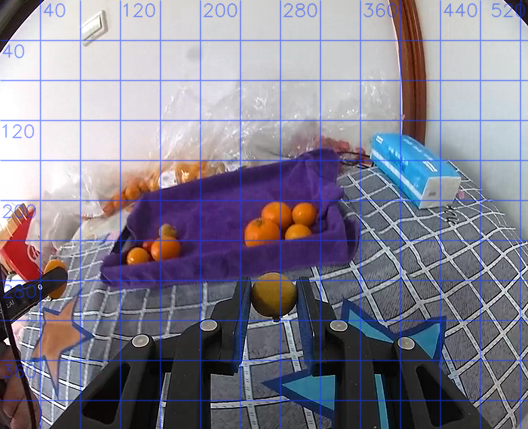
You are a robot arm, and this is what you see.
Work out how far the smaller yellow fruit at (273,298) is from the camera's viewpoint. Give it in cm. 10.3 cm
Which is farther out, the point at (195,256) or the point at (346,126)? the point at (346,126)
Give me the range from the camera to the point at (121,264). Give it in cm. 27.1 cm
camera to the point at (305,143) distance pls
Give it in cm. 41.5 cm
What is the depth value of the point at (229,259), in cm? 23.5 cm
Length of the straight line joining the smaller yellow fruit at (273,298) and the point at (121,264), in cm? 27.2 cm
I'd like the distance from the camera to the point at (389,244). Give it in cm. 23.2 cm
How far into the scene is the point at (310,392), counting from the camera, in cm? 12.9 cm
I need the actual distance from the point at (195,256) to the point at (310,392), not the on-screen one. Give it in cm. 17.8 cm
